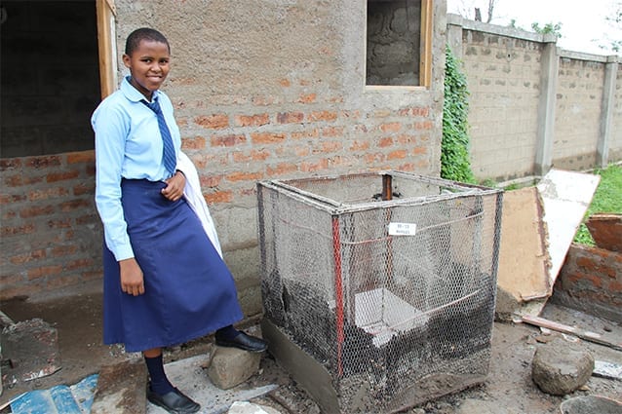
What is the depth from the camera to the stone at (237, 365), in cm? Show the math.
Edges: (206, 366), (259, 366)
Real size across the view ≈ 30.0 cm
Size in pixels = 259 − 206 = 53 px
Focal length ≈ 530 px
Depth = focal length × real size / size in pixels = 530 × 30.0 / 53 = 300.0 cm
